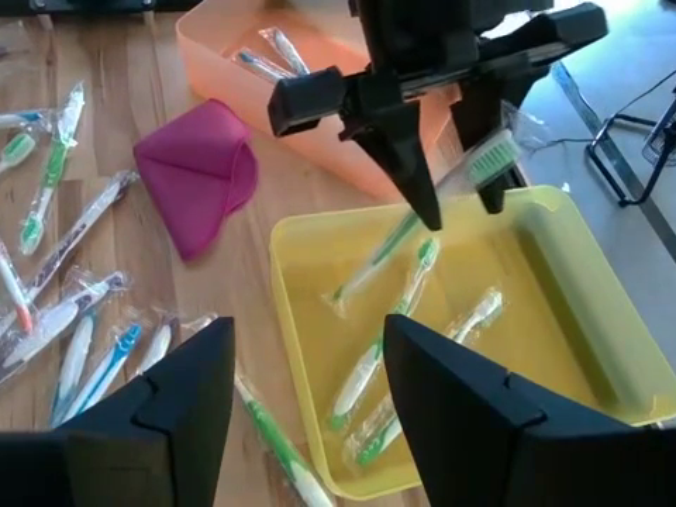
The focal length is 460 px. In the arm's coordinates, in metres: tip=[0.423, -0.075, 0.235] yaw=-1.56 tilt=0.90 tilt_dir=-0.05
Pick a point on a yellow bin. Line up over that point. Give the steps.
Yellow bin: at (610, 331)
Going straight down, the gripper lands at: (262, 453)
Error right in the picture ≈ 0.263 m
Error up in the picture ≈ 0.085 m
Picture right, in the arm's axes = (cos(yaw), sin(yaw)) = (cos(-1.56), sin(-1.56)) = (0.011, -1.000)
Picture up, in the arm's axes = (-sin(yaw), cos(yaw)) = (1.000, 0.011)
Move = error right × picture right + error up × picture up = 0.263 × (0.011, -1.000) + 0.085 × (1.000, 0.011) = (0.088, -0.262) m
Target = tip + move = (0.423, -0.075) + (0.088, -0.262) = (0.511, -0.337) m
Distance to move = √(0.088² + (-0.262)²) = 0.276 m
Lined up already (within 0.02 m)? 0.276 ≥ 0.02, so no
